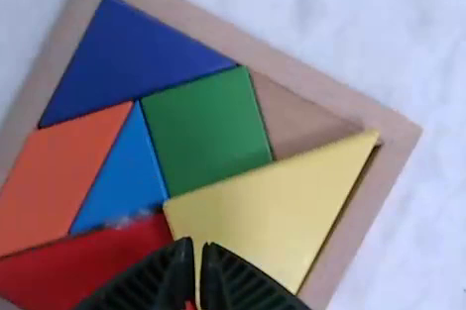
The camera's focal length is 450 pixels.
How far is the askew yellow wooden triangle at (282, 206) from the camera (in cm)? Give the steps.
Physical size ~ 3.7 cm
Endpoints: (268, 165), (306, 273)
Apparent size = sqrt((306 - 268)**2 + (273 - 165)**2) = 114 px
Distance = focal length * physical size / apparent size = 450 * 3.7 / 114 = 14.6 cm
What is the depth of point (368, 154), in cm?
14.4
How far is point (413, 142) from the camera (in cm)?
14.6
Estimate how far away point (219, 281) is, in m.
0.110
